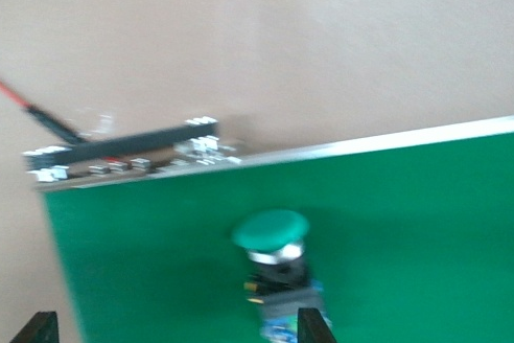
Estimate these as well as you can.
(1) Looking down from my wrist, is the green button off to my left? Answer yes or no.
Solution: No.
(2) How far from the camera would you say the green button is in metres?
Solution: About 0.232 meters.
